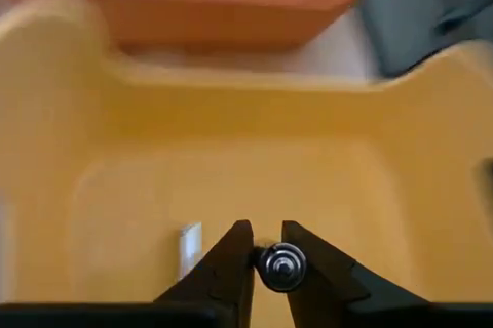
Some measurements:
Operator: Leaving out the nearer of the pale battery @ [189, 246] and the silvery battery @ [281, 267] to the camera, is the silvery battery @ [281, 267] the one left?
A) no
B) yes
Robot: A)
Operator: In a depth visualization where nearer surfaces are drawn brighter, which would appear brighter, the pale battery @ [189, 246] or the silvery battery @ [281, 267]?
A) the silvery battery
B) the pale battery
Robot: A)
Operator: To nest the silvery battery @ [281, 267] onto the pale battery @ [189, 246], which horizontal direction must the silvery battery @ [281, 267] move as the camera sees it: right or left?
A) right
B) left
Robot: B)
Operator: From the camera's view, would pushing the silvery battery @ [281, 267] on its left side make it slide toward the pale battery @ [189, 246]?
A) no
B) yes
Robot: A)
